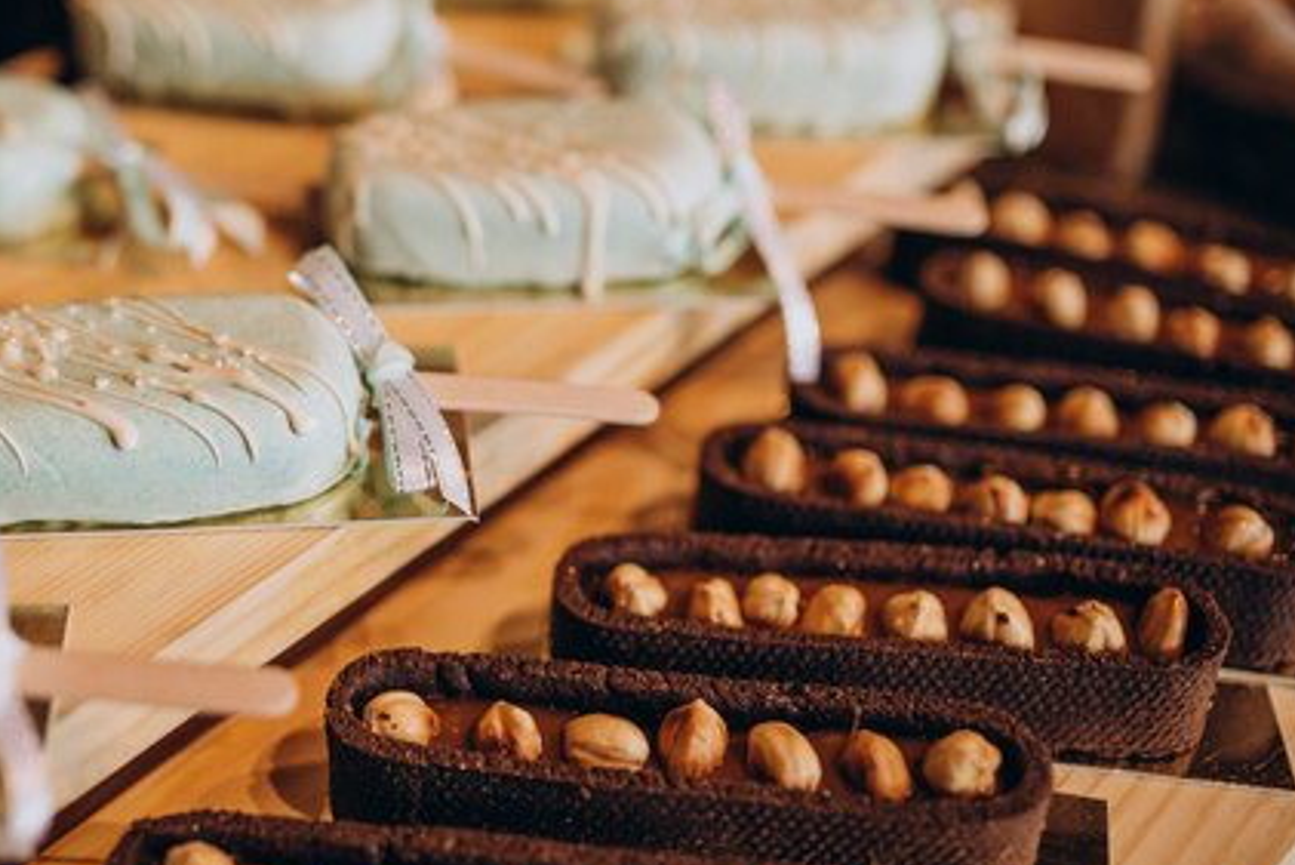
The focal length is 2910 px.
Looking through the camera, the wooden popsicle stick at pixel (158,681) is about 0.476 m away.
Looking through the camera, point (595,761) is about 0.496 m away.
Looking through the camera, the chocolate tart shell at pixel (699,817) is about 0.484 m away.
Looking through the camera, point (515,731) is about 0.499 m away.
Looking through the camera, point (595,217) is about 0.597 m away.
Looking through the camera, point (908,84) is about 0.682 m away.
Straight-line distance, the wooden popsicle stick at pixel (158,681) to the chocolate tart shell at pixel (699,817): 0.093 m.
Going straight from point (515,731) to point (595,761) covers 0.015 m.
